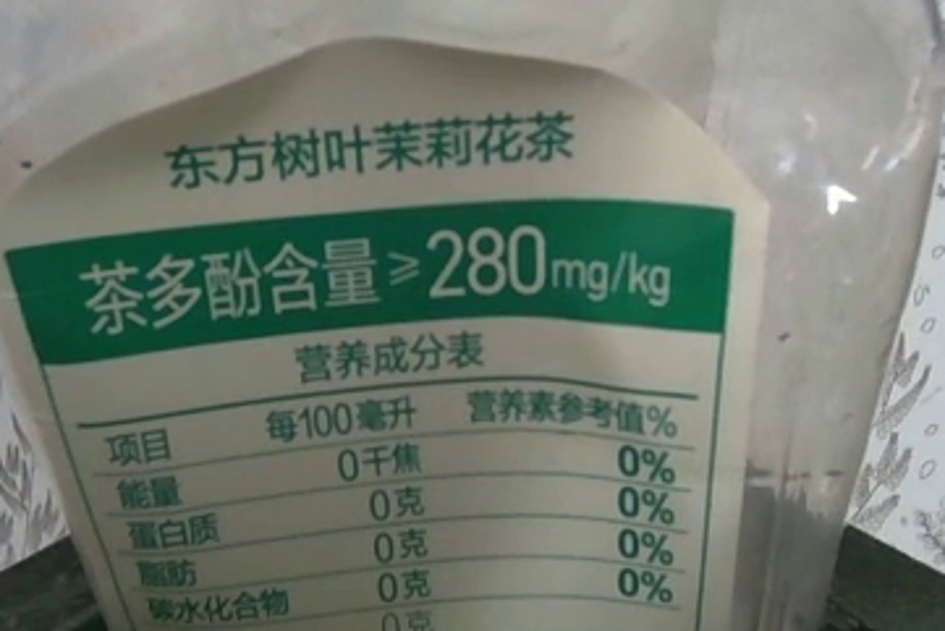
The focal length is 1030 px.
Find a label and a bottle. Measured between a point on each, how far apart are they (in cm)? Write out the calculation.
Label: pixel (391, 362), depth ≈ 6.0 cm
Bottle: pixel (438, 56), depth ≈ 5.2 cm
Gap in the image plane ≈ 1.6 cm
Depth gap = 6.0 − 5.2 = 0.8 cm
Distance = √(gap in the image plane² + depth gap²) = √(1.6² + 0.8²) = 1.8 cm
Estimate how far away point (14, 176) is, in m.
0.055
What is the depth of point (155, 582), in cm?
6.7
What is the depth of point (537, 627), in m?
0.069
